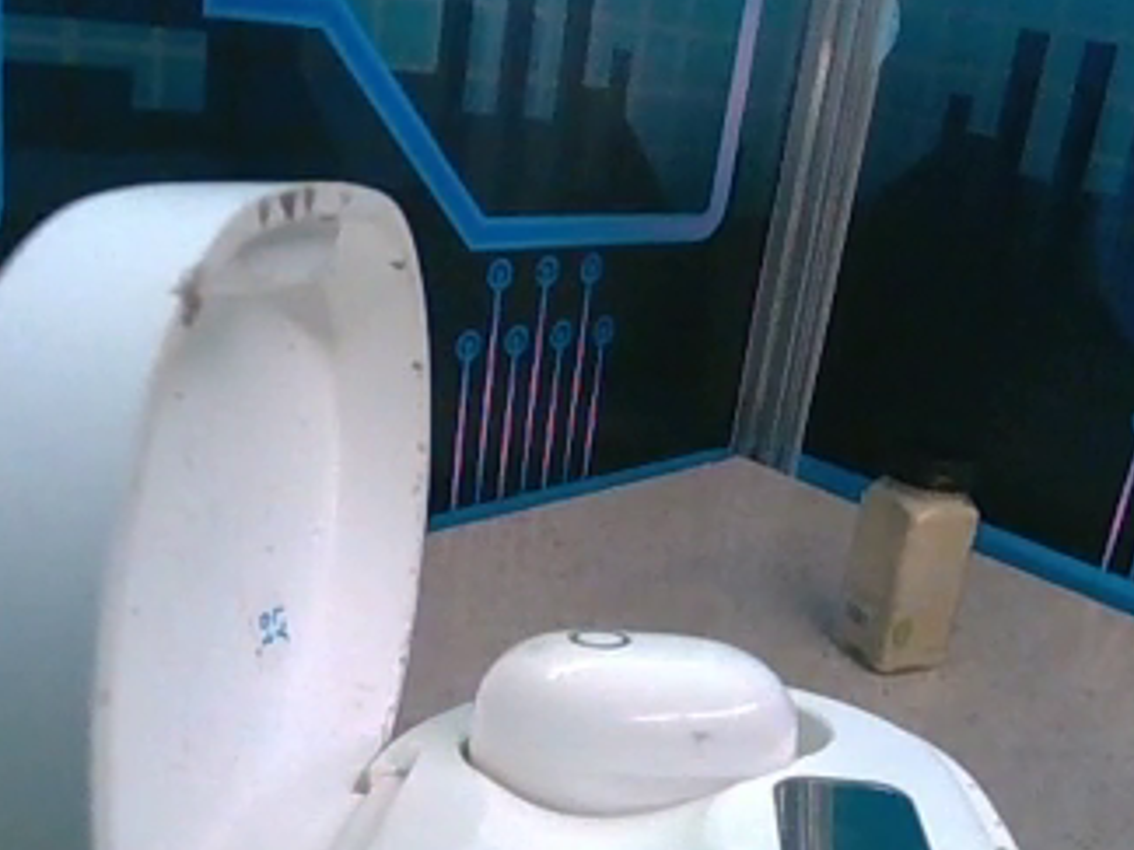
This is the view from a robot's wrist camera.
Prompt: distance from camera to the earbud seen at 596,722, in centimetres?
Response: 8.1 centimetres

